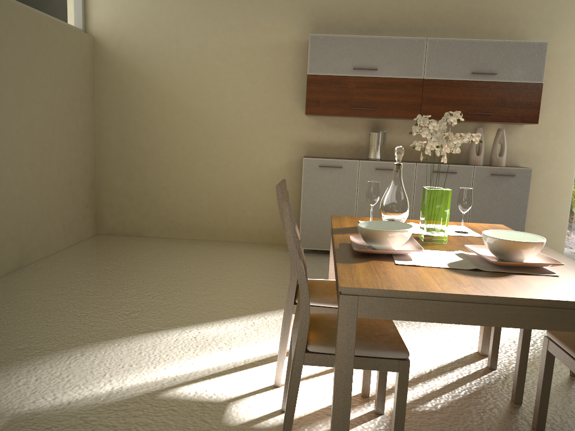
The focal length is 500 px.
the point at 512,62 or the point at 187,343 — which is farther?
the point at 512,62

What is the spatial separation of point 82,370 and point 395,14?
4466 millimetres

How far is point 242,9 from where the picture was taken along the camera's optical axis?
5281 mm

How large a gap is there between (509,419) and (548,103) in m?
3.99

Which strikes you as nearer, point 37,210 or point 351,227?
point 351,227

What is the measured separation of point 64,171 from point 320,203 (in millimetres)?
2602

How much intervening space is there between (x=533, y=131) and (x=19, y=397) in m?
5.16

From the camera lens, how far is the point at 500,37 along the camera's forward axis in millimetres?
5151

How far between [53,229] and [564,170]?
17.3 ft

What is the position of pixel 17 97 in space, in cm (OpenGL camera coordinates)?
(-224, 98, -414)

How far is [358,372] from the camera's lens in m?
2.69

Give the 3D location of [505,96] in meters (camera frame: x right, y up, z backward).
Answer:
(2.15, 1.18, -4.92)

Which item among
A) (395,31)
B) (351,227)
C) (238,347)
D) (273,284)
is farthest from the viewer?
(395,31)

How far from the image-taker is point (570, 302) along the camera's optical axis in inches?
60.4

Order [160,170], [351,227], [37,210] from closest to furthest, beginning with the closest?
[351,227]
[37,210]
[160,170]

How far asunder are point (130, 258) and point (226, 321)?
1.87 metres

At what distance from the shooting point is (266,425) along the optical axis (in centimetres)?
217

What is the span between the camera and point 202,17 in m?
5.32

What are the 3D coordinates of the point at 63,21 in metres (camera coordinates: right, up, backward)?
(-2.25, 1.95, -5.00)

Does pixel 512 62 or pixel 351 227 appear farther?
pixel 512 62

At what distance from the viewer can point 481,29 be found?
5.15 metres

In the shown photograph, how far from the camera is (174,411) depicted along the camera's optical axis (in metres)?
2.25

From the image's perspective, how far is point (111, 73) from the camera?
18.0 feet
